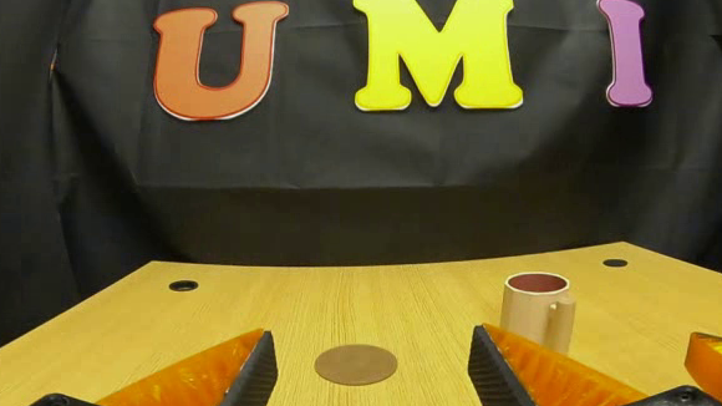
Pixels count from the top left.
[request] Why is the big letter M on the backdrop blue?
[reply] The letter M isn't blue; it is yellow.
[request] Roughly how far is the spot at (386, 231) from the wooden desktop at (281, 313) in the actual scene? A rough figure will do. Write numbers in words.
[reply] twenty-nine centimetres
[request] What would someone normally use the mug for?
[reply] Drinking beverages such as coffee or tea
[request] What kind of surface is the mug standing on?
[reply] It is standing on a light wood-look tabletop.
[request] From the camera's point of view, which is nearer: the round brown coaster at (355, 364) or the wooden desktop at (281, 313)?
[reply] the round brown coaster
